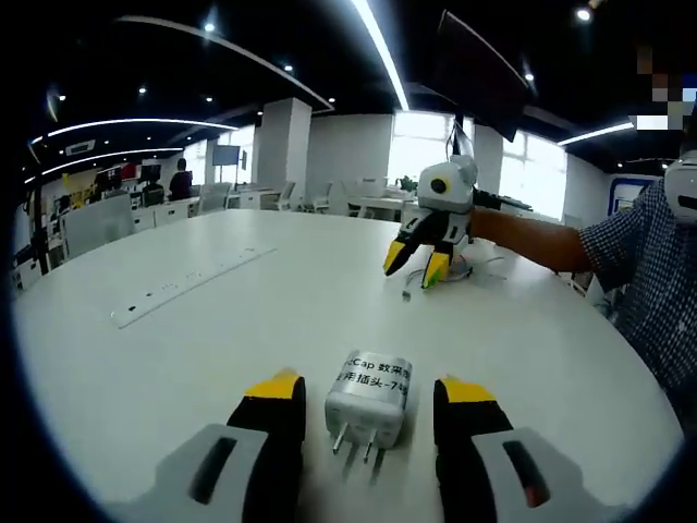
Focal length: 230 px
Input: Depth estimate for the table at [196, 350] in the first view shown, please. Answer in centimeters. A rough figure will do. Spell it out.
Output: Fourteen centimetres
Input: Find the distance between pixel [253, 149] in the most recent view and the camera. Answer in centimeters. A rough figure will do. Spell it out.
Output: Five hundred ten centimetres
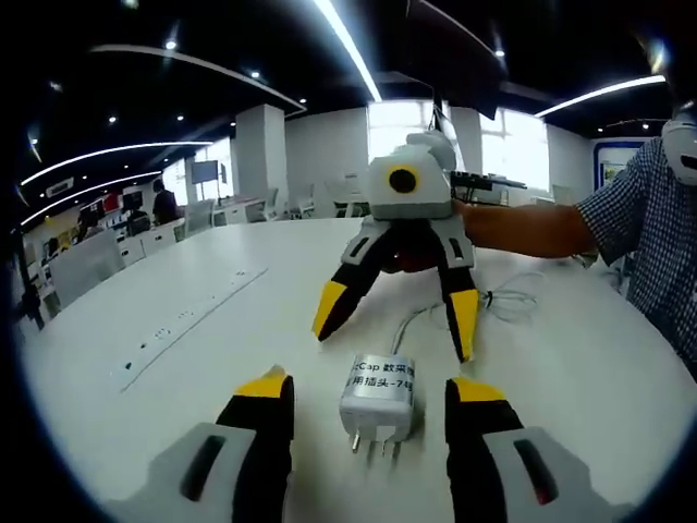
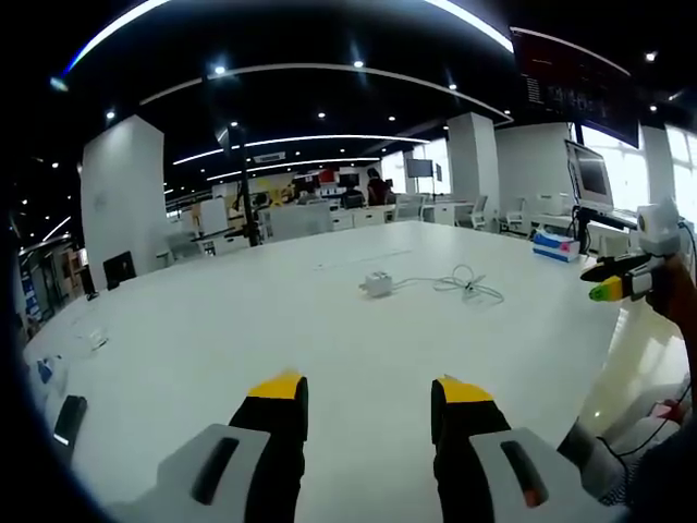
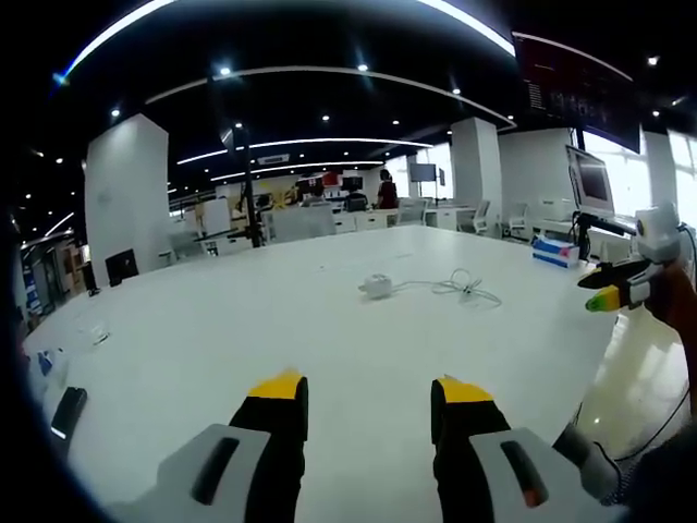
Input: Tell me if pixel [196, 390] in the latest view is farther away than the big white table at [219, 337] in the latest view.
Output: No
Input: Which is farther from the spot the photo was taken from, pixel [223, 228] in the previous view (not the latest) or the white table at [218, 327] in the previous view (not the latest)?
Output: Pixel [223, 228] in the previous view (not the latest)
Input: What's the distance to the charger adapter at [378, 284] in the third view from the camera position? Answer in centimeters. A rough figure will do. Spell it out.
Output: Forty centimetres
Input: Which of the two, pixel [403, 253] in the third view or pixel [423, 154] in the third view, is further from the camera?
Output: Pixel [423, 154] in the third view
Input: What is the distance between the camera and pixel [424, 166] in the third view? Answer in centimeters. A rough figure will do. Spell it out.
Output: Four hundred twenty-eight centimetres
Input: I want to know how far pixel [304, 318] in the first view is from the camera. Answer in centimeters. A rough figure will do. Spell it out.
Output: Twenty-one centimetres
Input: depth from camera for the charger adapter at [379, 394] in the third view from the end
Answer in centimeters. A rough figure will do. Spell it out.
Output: Ten centimetres
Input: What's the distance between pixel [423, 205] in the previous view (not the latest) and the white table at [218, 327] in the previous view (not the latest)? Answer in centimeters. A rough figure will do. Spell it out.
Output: Three hundred ten centimetres
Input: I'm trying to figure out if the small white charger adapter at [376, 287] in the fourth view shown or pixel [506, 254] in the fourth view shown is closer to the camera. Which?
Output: The small white charger adapter at [376, 287] in the fourth view shown
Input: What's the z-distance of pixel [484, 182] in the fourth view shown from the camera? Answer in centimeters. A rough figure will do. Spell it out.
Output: Three hundred eighty-eight centimetres
